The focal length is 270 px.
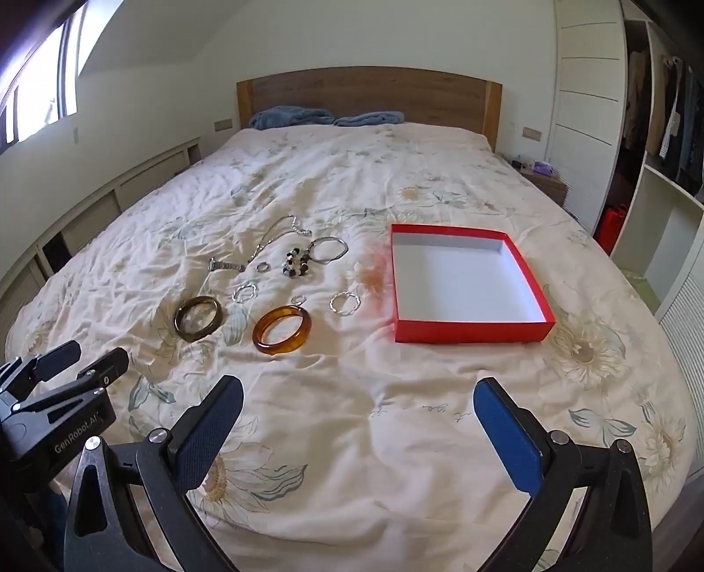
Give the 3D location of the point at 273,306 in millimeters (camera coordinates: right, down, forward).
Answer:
(-114, 8, 354)

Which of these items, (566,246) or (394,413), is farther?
(566,246)

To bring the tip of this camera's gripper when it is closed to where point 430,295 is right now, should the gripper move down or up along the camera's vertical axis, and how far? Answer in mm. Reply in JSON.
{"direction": "up", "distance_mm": 43}

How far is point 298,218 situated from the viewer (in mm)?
529

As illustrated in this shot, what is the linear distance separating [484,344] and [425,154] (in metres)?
1.015

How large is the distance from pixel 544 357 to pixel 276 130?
1600 mm

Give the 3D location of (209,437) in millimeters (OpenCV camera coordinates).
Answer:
(-48, 44, 70)

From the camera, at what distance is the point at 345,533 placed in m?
0.150

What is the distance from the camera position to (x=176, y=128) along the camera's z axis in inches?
54.38

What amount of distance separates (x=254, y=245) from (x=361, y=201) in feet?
0.880

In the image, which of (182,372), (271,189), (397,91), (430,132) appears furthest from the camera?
(397,91)

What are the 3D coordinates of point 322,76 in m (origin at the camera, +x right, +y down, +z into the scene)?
(-0.241, -1.499, 1.349)

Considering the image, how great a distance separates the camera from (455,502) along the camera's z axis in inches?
6.41

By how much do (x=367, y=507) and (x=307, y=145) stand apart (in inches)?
50.41

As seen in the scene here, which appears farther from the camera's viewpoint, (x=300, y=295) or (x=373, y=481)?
(x=300, y=295)

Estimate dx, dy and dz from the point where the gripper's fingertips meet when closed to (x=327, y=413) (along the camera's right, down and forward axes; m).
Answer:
(-0.031, 0.070, 0.111)

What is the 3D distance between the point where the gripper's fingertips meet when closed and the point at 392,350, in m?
0.173

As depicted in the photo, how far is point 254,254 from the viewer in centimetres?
45.0

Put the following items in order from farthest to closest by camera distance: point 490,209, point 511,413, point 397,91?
point 397,91 > point 490,209 > point 511,413

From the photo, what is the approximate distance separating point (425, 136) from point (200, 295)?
135.2 centimetres

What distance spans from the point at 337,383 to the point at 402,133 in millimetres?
1360

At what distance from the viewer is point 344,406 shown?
0.250 meters

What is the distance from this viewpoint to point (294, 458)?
0.646 feet

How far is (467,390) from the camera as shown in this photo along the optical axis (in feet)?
0.840

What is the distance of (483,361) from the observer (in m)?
0.277

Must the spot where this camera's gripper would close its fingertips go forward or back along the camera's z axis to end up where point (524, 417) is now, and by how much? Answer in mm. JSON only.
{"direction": "back", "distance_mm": 59}

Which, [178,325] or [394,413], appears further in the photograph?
[178,325]
